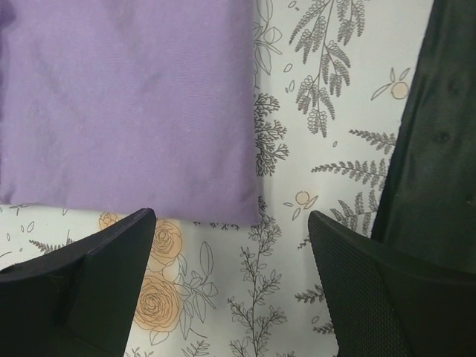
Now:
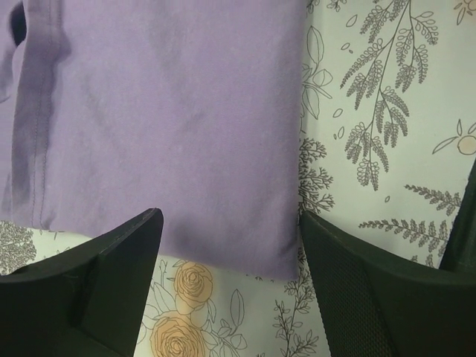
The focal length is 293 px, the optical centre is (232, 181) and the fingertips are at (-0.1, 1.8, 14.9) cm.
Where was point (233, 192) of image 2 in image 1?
[194, 146]
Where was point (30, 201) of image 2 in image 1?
out of view
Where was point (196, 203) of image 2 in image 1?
[160, 161]
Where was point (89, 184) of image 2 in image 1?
[49, 153]
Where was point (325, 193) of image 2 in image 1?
[280, 144]
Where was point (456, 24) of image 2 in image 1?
out of view
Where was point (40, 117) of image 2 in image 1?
out of view
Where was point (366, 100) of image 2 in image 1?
[312, 55]
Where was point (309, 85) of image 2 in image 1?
[261, 42]
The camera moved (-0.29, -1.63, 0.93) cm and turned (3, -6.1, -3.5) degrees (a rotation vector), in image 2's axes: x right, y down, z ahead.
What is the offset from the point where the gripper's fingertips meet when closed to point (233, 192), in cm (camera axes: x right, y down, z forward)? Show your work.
Match in image 1: (194, 146)
Lens distortion: small
With the camera's turn undone = (194, 146) rotated by (-3, 6.1, 3.5) degrees = (227, 160)
Shift in y = 160 - 192 = -32 px
Pixels from centre = 160 - 181 = -21 px
Depth = (focal length * move down - pixels from centre * move ahead) / shift = (293 * (-1.63) - (-21) * 0.93) / (-32) = (-477.59 - (-19.53)) / (-32) = -458.06 / (-32) = 14.3 cm
Right of the camera = (x - centre x) * depth / focal length = (233 - 232) * 14.3 / 293 = 0.0 cm
Down from the camera = (y - centre y) * depth / focal length = (192 - 181) * 14.3 / 293 = 0.5 cm
From the fingertips = (right, down, depth) - fingertips = (0.0, 0.5, 14.3) - (-0.1, 1.8, 14.9) = (0.1, -1.3, -0.6) cm
Would the fingertips close on that exact spot? maybe
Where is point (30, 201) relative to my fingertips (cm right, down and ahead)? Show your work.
Match in image 1: out of view, so can't triangulate
Depth ~ 20.0 cm
Right of the camera ~ -14.0 cm
Down from the camera ~ 1.4 cm
From the fingertips = (right, down, depth) - fingertips = (-14.0, 1.4, 20.0) - (-0.1, 1.8, 14.9) = (-13.9, -0.4, 5.1) cm
Would the fingertips close on that exact spot? no
